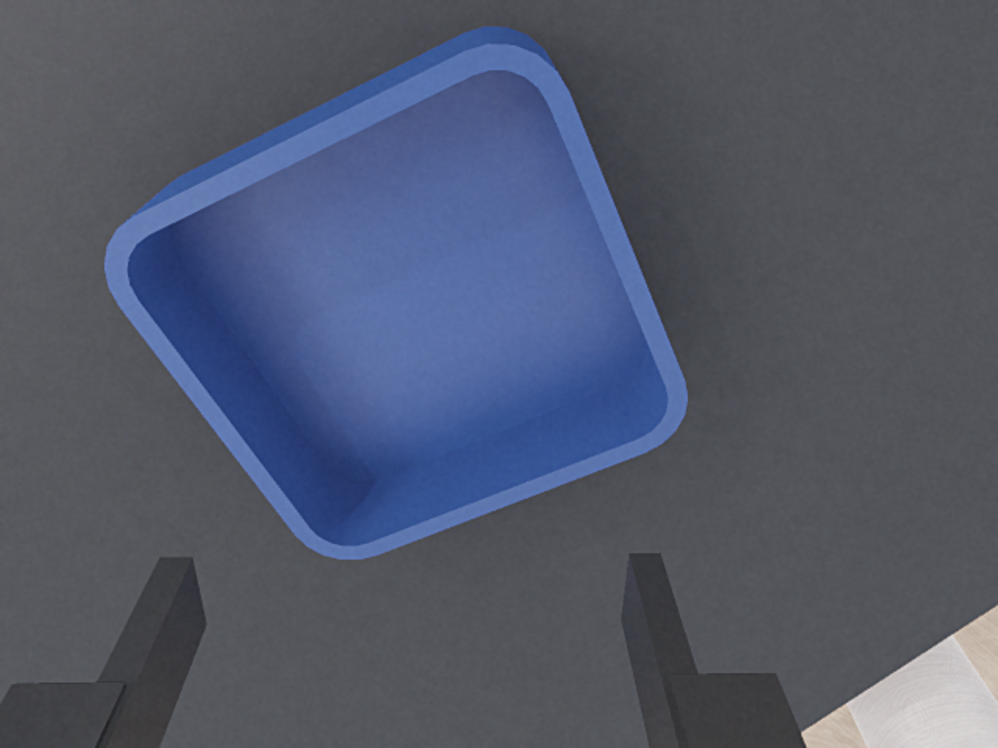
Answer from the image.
Give me the side offset to the tray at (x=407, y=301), measured from the fingertips.
Roughly 1.2 centimetres to the left.
Give me the side offset to point (x=114, y=33), measured from the fingertips.
Roughly 9.4 centimetres to the left.
Give me the side offset to point (x=743, y=237), measured from the fingertips.
Roughly 10.4 centimetres to the right.
Give me the side offset to point (x=995, y=303), measured from the fingertips.
Roughly 19.9 centimetres to the right.
would 7 centimetres of forward travel leave the gripper short of the tray
Answer yes or no.
yes
